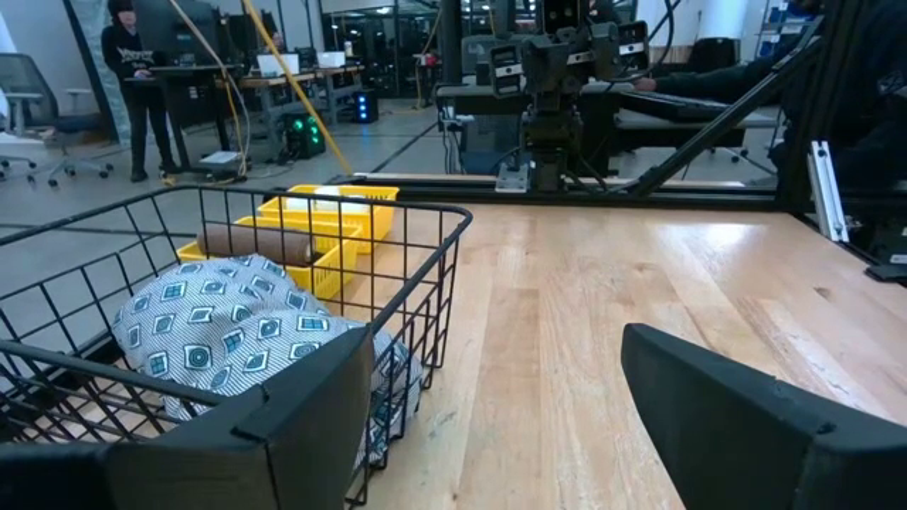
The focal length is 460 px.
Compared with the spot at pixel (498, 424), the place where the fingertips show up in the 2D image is higher.
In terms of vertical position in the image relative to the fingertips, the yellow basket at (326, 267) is further up.
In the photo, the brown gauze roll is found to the left of the gripper.
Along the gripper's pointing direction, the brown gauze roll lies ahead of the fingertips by 32.9 centimeters.
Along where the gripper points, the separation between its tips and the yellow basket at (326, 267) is 32.9 centimeters.
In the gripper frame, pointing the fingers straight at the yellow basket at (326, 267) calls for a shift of 14.1 centimeters to the left and 10.8 centimeters down.
